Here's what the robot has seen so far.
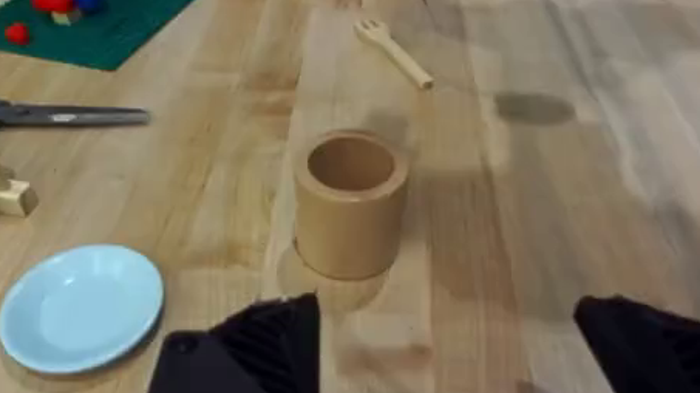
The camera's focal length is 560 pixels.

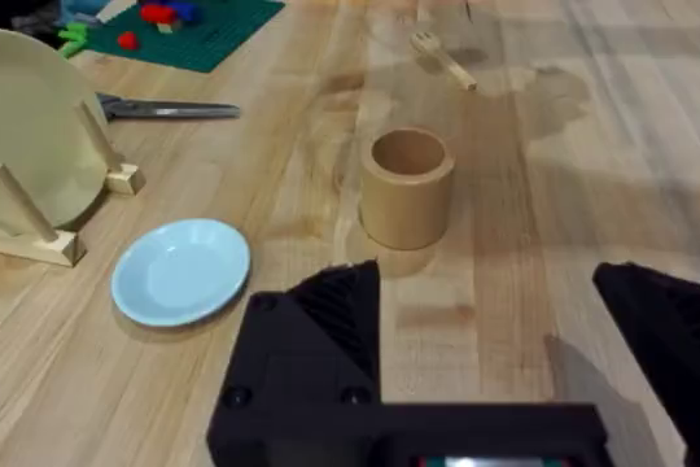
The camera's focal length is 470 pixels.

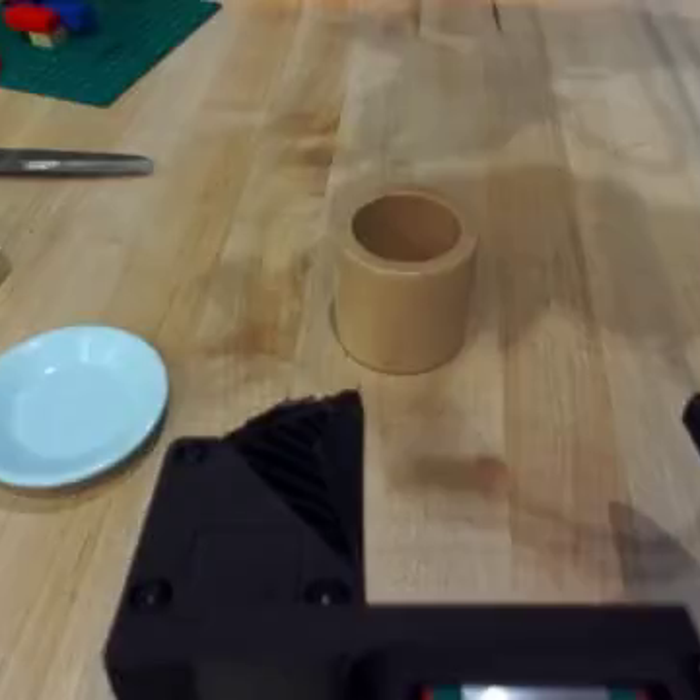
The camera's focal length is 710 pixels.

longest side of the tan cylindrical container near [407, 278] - 7.8 cm
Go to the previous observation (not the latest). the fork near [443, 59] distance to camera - 45.9 cm
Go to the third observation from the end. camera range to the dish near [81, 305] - 28.6 cm
